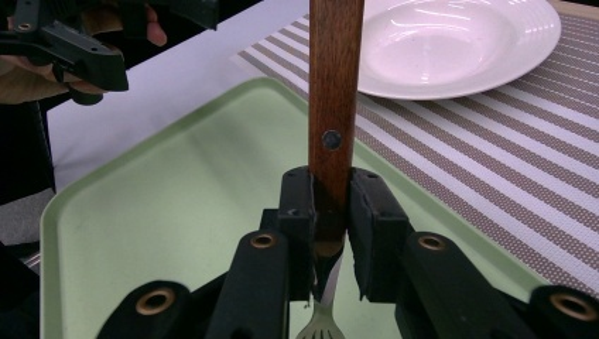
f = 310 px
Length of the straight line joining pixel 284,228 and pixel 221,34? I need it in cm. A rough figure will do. Approx. 48 cm.
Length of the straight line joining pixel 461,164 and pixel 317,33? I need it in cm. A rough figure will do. Approx. 20 cm.
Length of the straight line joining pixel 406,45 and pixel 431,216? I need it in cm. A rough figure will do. Approx. 21 cm.
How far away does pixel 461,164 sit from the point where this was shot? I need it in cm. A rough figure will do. Approx. 23 cm.
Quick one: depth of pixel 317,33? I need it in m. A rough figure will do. Approx. 0.08 m.
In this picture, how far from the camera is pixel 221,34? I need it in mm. Approx. 480 mm.
